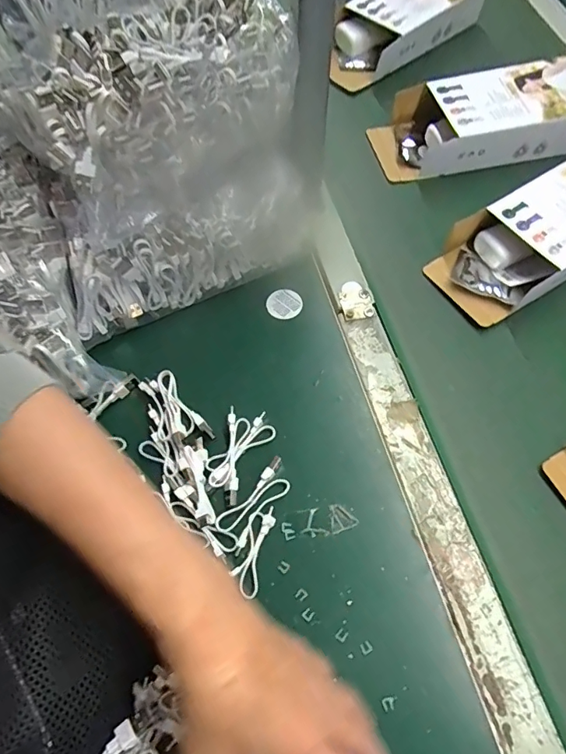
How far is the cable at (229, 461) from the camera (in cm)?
38.6
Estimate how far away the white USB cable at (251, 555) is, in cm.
36.2
